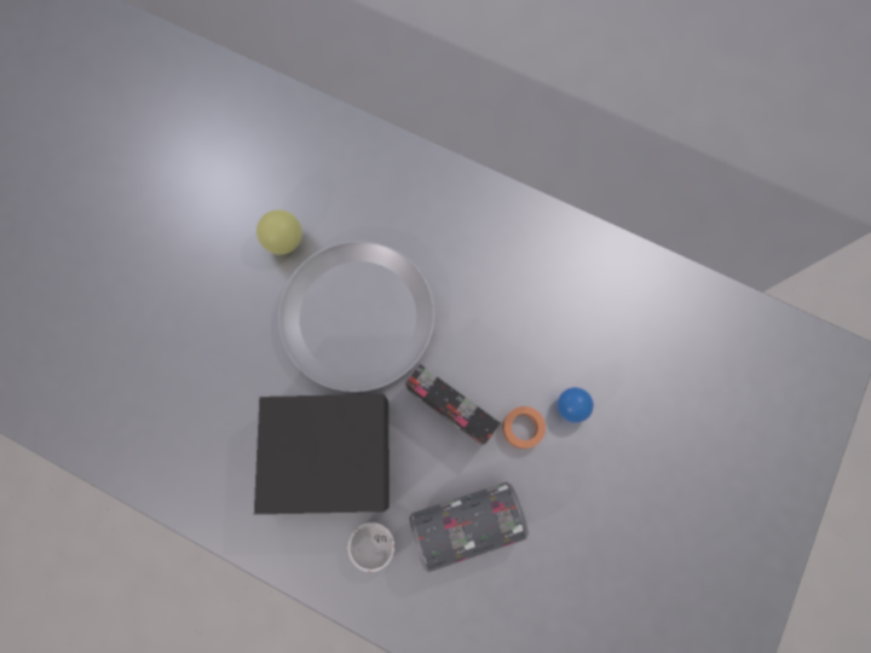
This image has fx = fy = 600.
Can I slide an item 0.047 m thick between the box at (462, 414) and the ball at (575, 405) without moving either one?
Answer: Yes
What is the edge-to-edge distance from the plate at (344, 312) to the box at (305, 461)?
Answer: Around 0.010 m
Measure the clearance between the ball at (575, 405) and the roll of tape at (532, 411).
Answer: Around 0.020 m
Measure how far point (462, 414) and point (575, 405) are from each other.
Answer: Around 0.134 m
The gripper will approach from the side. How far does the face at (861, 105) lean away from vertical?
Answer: Around 0 degrees
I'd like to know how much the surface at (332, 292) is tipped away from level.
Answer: Around 0 degrees
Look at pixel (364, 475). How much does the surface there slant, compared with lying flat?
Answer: Around 0 degrees
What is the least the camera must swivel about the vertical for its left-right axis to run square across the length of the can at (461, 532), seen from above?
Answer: Around 73 degrees
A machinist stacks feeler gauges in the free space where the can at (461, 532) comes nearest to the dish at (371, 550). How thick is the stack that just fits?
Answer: Around 0.025 m
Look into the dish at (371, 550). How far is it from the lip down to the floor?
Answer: Around 0.021 m
